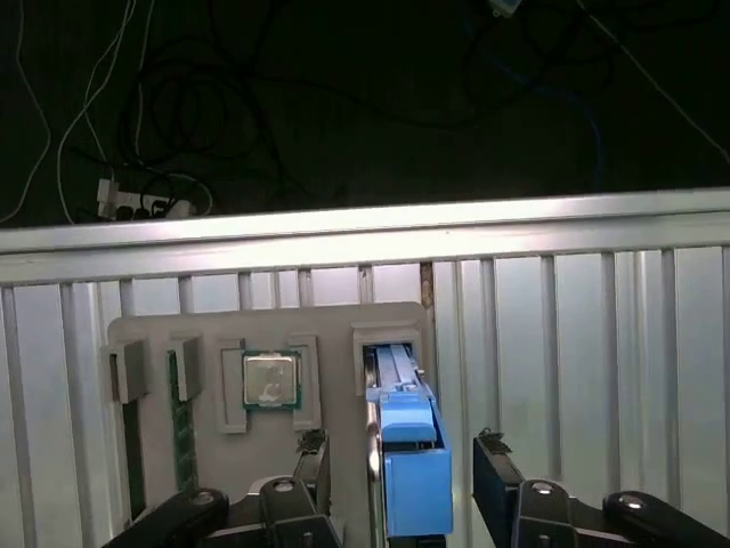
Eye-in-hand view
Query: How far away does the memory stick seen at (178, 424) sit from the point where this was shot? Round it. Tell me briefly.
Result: About 27 cm.
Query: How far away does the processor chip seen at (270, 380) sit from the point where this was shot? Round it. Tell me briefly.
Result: About 28 cm.
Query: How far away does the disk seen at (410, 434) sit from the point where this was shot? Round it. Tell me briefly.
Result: About 14 cm.
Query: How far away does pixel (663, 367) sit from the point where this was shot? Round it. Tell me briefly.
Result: About 30 cm.
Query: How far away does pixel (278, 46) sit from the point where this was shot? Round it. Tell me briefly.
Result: About 110 cm.
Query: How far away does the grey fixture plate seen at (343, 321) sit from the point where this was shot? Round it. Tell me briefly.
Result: About 29 cm.
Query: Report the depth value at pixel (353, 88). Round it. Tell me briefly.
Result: About 110 cm from the camera.
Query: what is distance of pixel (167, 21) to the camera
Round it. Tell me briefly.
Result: Maybe 111 cm.
